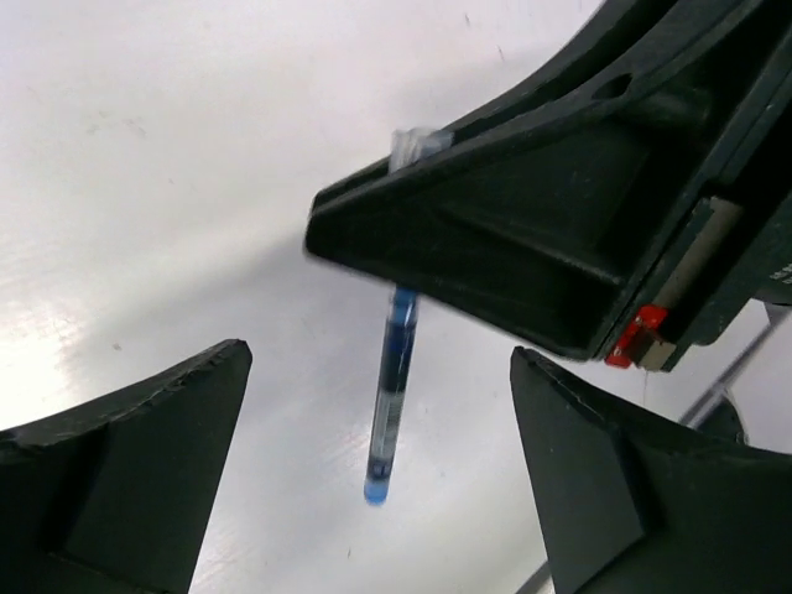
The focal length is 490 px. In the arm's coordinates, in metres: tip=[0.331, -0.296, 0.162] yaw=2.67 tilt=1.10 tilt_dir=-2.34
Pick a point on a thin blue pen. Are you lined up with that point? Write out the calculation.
Thin blue pen: at (392, 396)
Where the gripper would land if it went straight down: (258, 360)
Error right in the picture: about 0.014 m
Error up in the picture: about -0.013 m
Picture right, in the arm's axes = (cos(yaw), sin(yaw)) = (cos(2.67), sin(2.67)) = (-0.891, 0.454)
Picture up, in the arm's axes = (-sin(yaw), cos(yaw)) = (-0.454, -0.891)
Move = error right * picture right + error up * picture up = 0.014 * (-0.891, 0.454) + (-0.013) * (-0.454, -0.891) = (-0.007, 0.018) m
Goal = tip + move = (0.331, -0.296) + (-0.007, 0.018) = (0.324, -0.278) m
Length of the move = sqrt((-0.007)^2 + 0.018^2) = 0.019 m
Lined up (within 0.02 m)? 0.019 < 0.02, so yes
